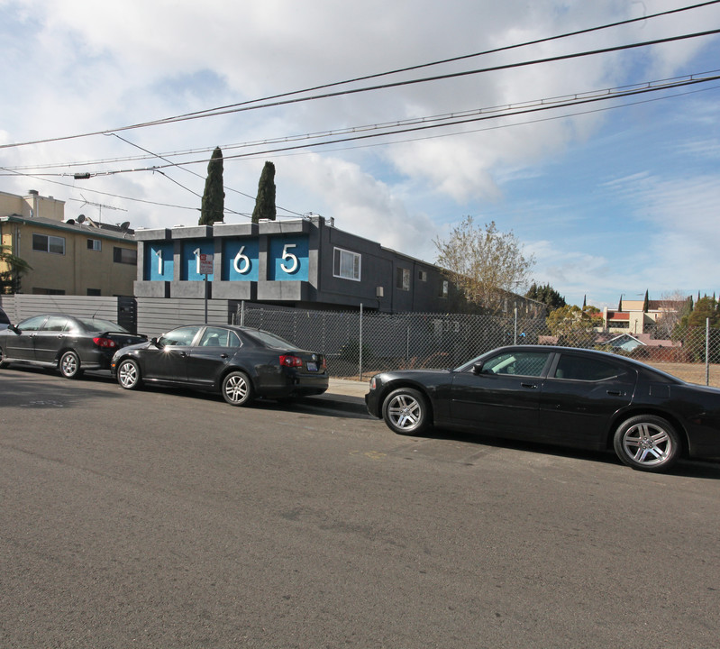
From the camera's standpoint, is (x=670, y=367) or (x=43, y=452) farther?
(x=670, y=367)

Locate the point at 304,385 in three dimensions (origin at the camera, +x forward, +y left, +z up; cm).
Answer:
(959, 97, -105)

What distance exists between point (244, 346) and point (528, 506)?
620 centimetres

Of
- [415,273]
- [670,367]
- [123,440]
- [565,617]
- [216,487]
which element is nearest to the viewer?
[565,617]

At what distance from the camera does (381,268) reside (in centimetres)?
2708

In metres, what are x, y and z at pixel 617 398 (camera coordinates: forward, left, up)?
(6.43, -2.99, -0.86)

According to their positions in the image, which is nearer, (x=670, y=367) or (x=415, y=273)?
(x=670, y=367)

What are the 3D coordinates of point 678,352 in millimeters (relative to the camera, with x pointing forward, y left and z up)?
(22891, -13189, -1174)

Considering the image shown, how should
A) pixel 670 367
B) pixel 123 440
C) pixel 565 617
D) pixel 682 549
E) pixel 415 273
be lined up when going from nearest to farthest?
pixel 565 617 < pixel 682 549 < pixel 123 440 < pixel 670 367 < pixel 415 273

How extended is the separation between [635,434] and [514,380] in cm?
148

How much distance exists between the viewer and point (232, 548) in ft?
11.9

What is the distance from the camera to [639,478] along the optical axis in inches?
234

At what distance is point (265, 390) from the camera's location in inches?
370

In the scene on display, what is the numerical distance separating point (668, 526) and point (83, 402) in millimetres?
8275

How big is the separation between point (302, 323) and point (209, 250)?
829cm

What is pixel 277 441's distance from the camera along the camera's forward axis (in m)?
6.89

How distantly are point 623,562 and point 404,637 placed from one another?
1.84 metres

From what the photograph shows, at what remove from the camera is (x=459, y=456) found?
6.53 metres

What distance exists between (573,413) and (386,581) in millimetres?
4122

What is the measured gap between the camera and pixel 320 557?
140 inches

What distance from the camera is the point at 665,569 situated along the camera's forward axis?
11.9ft

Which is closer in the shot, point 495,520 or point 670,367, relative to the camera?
point 495,520

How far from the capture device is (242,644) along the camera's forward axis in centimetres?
262
